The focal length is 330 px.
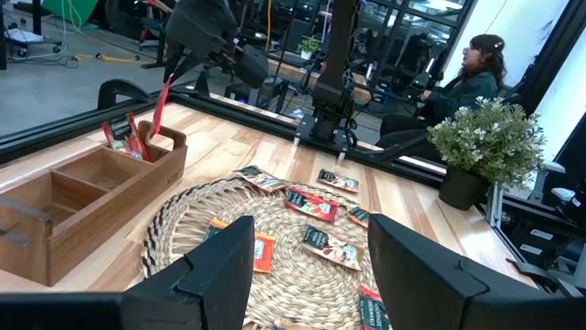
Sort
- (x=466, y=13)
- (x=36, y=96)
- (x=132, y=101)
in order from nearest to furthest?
1. (x=132, y=101)
2. (x=36, y=96)
3. (x=466, y=13)

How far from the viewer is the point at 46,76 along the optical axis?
2.71 metres

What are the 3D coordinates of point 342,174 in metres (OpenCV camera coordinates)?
(0.095, 0.018, 0.647)

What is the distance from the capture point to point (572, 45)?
610 mm

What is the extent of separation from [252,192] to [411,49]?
297.7 centimetres

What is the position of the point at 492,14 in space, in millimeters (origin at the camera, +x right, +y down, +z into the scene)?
(1570, -1182, 2653)

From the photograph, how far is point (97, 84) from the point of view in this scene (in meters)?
2.88

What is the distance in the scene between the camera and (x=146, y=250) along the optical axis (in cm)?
31.7

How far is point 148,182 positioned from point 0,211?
5.73 inches

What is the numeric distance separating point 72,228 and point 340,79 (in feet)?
1.73

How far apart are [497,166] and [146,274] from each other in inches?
22.29

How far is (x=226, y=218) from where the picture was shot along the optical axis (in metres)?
0.40

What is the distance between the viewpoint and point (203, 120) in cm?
69.0

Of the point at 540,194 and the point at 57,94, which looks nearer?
the point at 540,194

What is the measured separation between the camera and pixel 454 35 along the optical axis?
9.222ft

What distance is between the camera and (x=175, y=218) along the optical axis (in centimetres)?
37.5

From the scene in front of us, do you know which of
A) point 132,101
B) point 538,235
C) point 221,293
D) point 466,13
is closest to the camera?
point 221,293

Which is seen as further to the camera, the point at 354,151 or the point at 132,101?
the point at 354,151

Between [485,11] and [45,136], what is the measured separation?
10.313 ft

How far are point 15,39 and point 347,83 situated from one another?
3.36 meters

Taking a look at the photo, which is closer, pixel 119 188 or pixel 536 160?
pixel 119 188

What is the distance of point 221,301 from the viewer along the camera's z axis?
6.8 centimetres

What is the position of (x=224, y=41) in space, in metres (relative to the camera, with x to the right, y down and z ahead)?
(-0.074, -0.132, 0.353)
